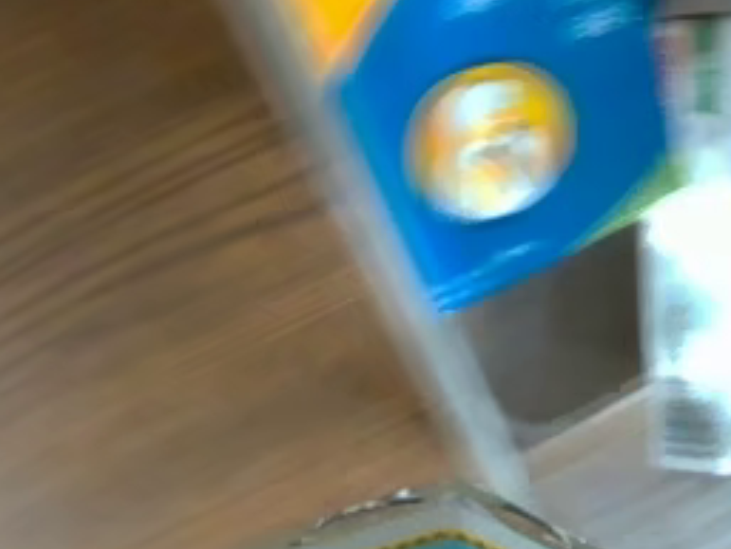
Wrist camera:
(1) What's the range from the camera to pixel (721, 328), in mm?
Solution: Approximately 222 millimetres.
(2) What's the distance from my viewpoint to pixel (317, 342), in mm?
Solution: Approximately 263 millimetres.
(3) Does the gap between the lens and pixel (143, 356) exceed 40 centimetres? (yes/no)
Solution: No.
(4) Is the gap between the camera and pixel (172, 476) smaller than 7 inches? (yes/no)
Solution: No.
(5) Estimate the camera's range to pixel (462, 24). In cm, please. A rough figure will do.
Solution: Approximately 15 centimetres.
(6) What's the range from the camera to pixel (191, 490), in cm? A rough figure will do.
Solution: Approximately 27 centimetres.
